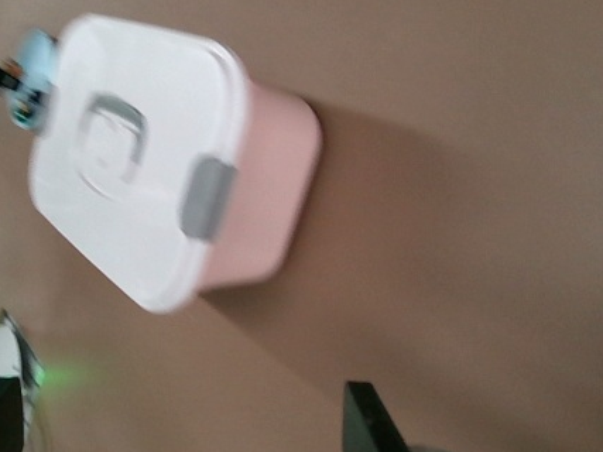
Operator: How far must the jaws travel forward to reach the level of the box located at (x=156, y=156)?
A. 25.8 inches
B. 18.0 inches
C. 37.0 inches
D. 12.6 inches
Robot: D
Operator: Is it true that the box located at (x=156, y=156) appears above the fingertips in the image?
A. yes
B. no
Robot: A
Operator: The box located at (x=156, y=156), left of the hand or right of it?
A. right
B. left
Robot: B
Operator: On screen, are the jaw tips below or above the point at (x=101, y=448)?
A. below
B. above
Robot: B
